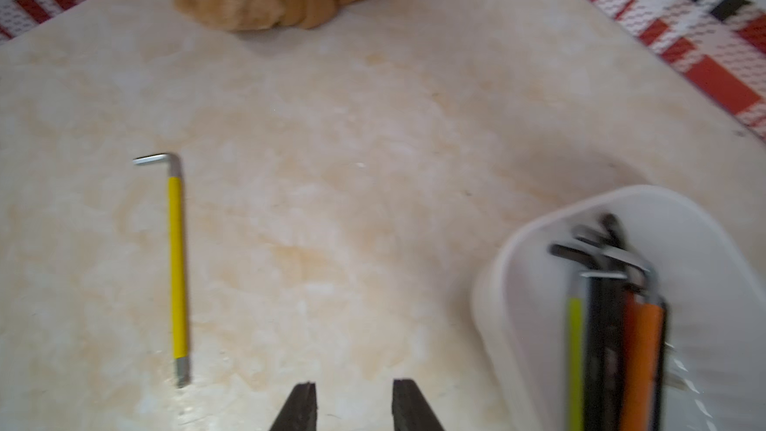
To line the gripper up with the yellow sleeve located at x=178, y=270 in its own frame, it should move 14.0 cm to the left and 3.9 cm down.
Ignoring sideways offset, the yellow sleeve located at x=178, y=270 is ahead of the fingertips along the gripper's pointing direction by 13.9 cm.
